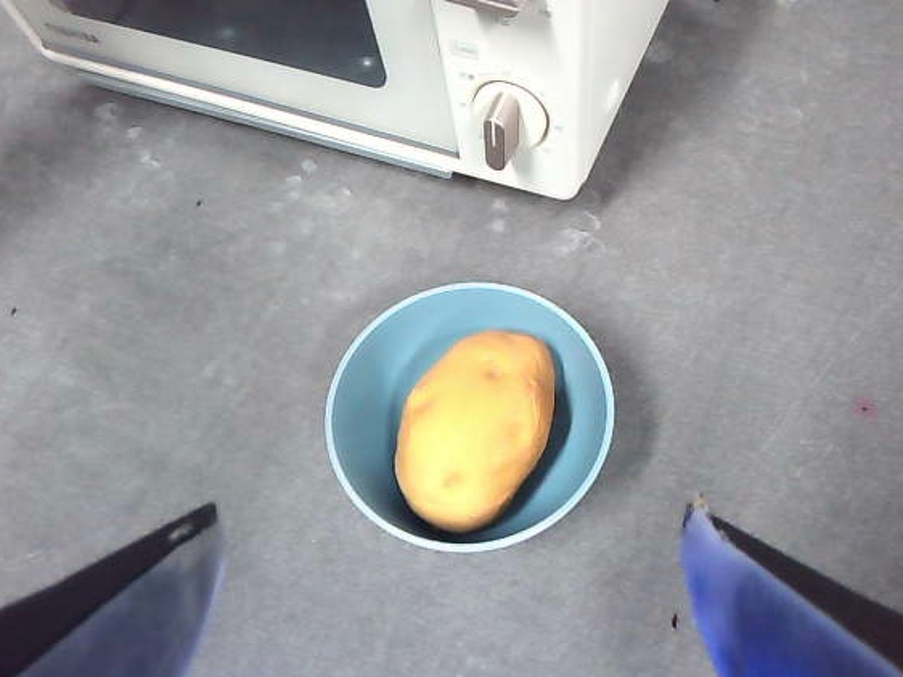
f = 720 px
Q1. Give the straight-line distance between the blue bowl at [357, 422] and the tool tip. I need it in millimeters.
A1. 197

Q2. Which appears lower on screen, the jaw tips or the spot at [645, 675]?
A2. the spot at [645, 675]

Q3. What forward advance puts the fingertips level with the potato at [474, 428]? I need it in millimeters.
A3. 153

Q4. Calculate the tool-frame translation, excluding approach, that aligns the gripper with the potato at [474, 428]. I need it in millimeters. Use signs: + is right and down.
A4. [9, 51]

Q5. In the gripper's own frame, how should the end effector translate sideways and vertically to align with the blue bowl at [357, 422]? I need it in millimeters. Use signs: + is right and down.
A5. [-43, 62]

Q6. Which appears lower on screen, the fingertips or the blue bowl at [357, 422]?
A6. the fingertips

